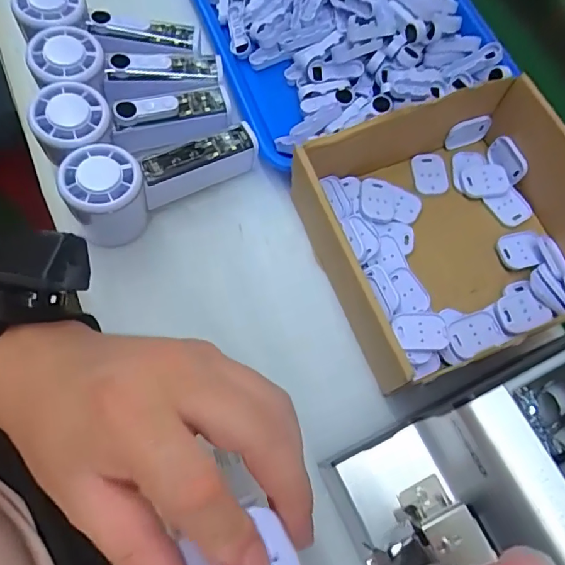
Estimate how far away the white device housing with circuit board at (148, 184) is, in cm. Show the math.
Edge pixels: (80, 227), (249, 126)
Actual size ≈ 15.7 cm
Size in the image = sqrt((249 - 80)^2 + (227 - 126)^2) = 197 px
Focal length ≈ 480 px
Distance = focal length * actual size / size in the image = 480 * 15.7 / 197 = 38.3 cm
